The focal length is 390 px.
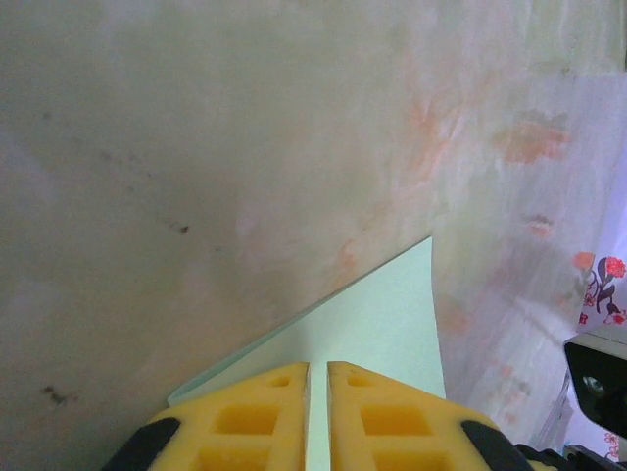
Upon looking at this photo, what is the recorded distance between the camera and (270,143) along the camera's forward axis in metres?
0.075

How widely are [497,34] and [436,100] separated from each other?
0.050 meters

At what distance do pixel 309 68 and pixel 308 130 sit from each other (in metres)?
0.012

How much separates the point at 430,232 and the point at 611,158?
0.439 metres

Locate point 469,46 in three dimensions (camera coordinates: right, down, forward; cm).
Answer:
(5.2, -6.2, 12.6)

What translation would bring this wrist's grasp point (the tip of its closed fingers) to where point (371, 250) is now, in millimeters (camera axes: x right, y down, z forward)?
(15, -25, 14)

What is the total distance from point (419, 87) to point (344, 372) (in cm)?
8.0

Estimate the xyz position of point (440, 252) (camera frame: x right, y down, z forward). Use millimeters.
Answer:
(47, 7, 144)

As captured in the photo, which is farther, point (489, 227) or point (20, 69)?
point (489, 227)

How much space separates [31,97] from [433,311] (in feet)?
0.459

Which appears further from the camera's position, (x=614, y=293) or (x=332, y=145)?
(x=614, y=293)

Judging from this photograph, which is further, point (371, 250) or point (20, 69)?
point (371, 250)

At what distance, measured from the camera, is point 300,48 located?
2.95 inches

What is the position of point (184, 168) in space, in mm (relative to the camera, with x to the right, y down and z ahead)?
(-21, -11, 63)

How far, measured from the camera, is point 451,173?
0.447 feet

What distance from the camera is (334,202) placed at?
92 millimetres

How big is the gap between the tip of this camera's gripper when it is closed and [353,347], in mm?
21

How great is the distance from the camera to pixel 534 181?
0.219 m

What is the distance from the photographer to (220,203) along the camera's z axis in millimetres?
69

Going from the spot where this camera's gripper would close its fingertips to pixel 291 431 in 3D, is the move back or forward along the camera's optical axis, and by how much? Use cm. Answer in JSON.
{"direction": "back", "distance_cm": 3.4}

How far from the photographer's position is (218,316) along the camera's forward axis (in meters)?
0.074

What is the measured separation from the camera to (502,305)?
223mm

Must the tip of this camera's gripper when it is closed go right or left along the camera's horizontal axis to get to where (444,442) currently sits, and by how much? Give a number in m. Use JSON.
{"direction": "right", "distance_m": 0.019}

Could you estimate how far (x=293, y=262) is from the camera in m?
0.086

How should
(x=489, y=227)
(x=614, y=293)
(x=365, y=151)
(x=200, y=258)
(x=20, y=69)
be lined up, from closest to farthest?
(x=20, y=69) → (x=200, y=258) → (x=365, y=151) → (x=489, y=227) → (x=614, y=293)

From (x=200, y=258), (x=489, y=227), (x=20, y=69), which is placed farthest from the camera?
(x=489, y=227)
